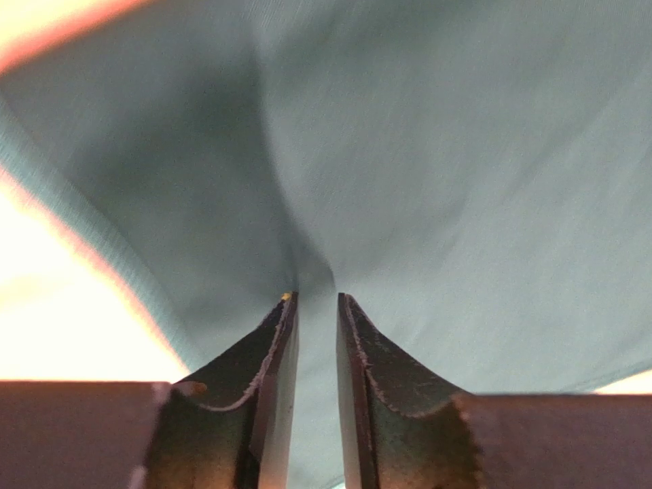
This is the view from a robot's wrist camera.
The distance between the lens and the napkin at pixel [492, 153] is 14 cm.
The spot at [412, 41] appears at a camera distance of 12 cm.
From the camera's viewpoint, the farther of the spot at [646, 64] and the spot at [172, 119] is the spot at [646, 64].
Going straight from the spot at [376, 130] to the napkin at pixel [492, 153] covers 4 cm.
In this image, the depth of the spot at [376, 130] is roughly 13 cm.
The image puts the spot at [294, 49] at a depth of 11 cm.
The distance from the spot at [646, 64] to the spot at [172, 119] is 14 cm.
